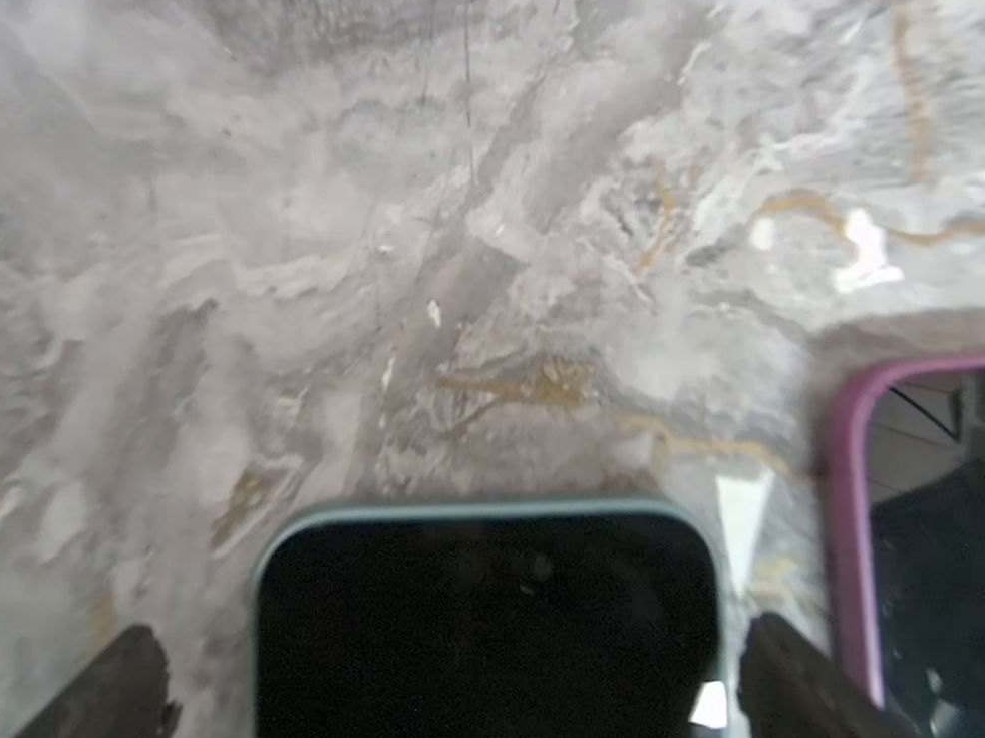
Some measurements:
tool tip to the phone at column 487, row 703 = 1.4 centimeters
